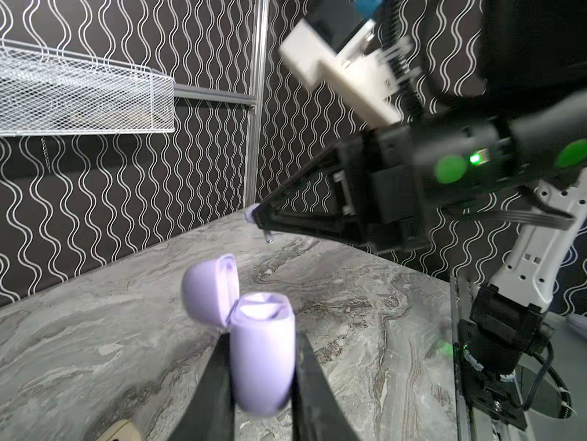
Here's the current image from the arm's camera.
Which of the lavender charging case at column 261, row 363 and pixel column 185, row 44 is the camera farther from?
Pixel column 185, row 44 is the more distant one.
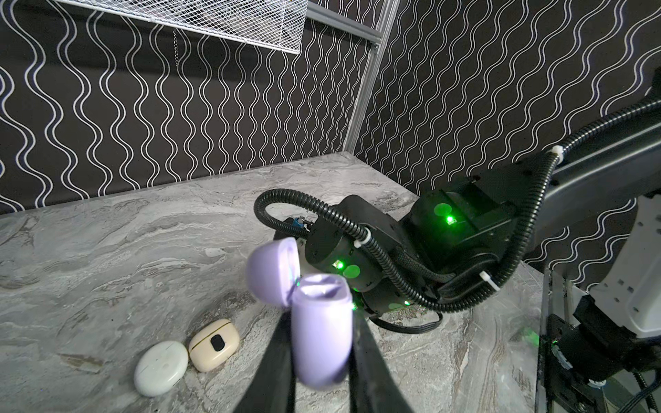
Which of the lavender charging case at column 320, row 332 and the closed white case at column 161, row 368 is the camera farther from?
The closed white case is the more distant one.
